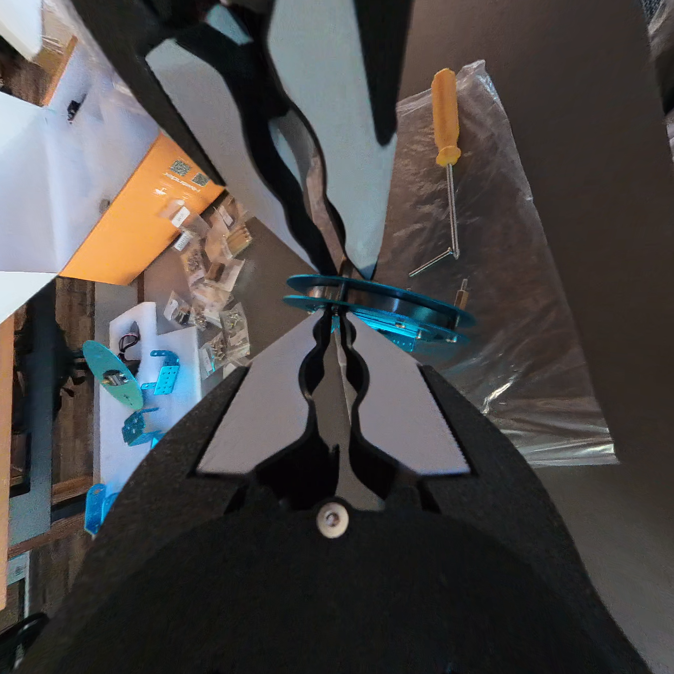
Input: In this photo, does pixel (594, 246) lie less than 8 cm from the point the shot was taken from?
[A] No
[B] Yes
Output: A
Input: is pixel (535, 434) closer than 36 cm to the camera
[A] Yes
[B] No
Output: A
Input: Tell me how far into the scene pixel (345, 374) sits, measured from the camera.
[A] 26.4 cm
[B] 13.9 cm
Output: A
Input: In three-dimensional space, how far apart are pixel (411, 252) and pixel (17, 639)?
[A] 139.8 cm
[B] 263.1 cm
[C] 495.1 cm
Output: B
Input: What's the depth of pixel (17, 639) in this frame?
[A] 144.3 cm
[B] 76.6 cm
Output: A
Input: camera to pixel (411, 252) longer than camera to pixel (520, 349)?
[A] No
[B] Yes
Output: B
